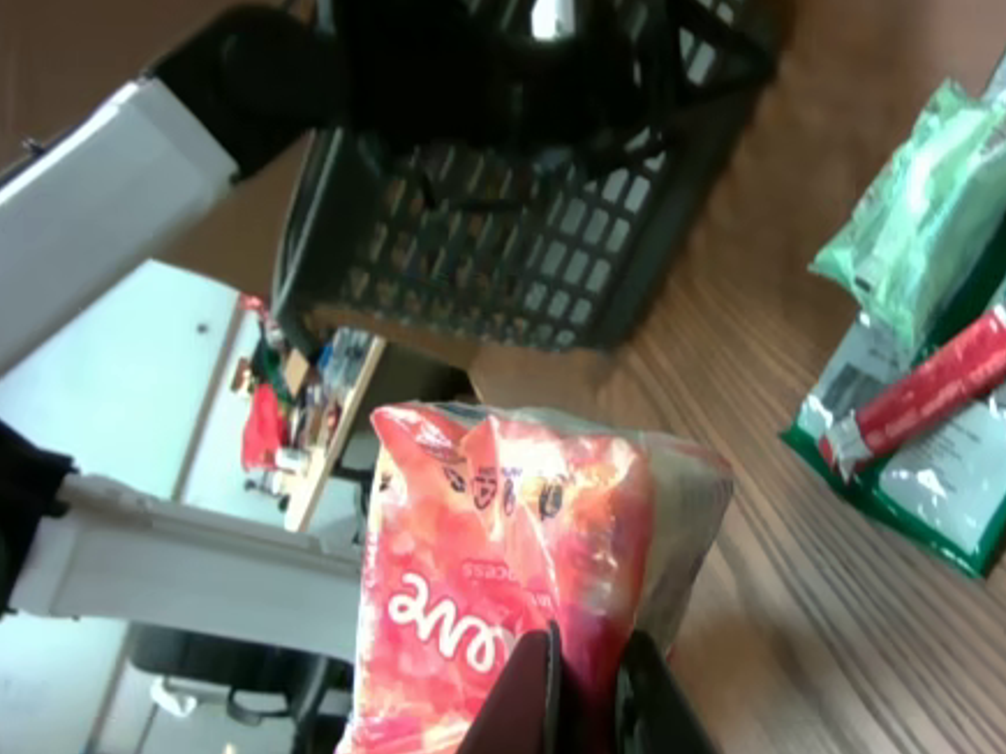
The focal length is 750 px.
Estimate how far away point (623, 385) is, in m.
0.643
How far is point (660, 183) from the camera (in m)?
0.604
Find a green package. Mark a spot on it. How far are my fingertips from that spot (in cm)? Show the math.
Where the fingertips would meet: pixel (587, 667), depth ≈ 9.5 cm
Green package: pixel (903, 253), depth ≈ 35.9 cm
Forward = object depth − fingertip depth = 35.9 − 9.5 = 26.4 cm
Right of the fingertips ≈ 15.1 cm
Down from the fingertips ≈ -10.1 cm
Straight-line distance = √(forward² + right² + down²) = √(26.4² + 15.1² + (-10.1)²) = 32.0 cm
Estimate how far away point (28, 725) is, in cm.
283.6
